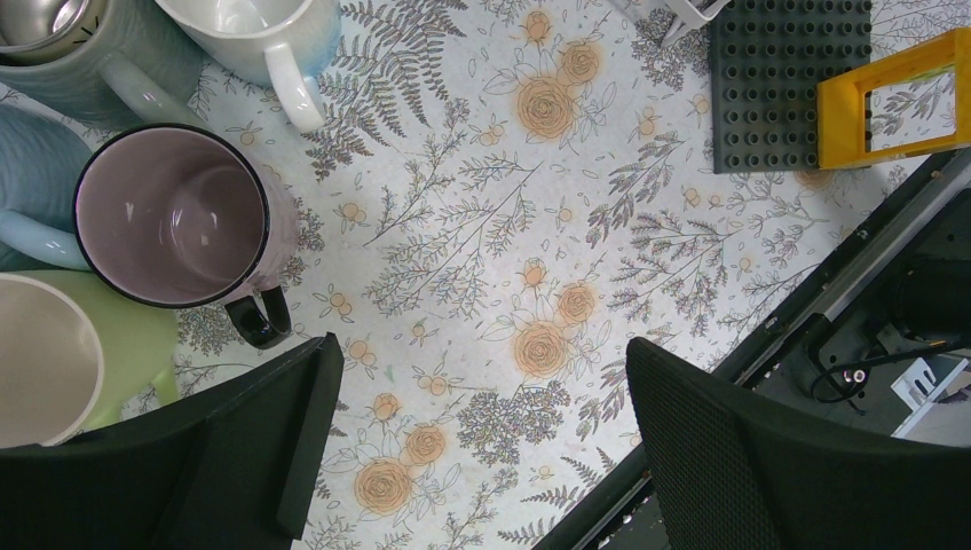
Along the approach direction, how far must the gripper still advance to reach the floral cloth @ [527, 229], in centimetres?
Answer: 17.1 cm
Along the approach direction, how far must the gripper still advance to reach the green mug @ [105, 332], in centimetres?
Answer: 4.5 cm
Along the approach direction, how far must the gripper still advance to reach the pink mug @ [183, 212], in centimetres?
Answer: 15.2 cm
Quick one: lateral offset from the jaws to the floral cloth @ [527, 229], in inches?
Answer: Right 1.2 in
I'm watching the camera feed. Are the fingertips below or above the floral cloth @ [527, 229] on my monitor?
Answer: Below
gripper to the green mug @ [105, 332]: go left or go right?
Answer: Left
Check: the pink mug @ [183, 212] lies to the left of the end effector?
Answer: Yes
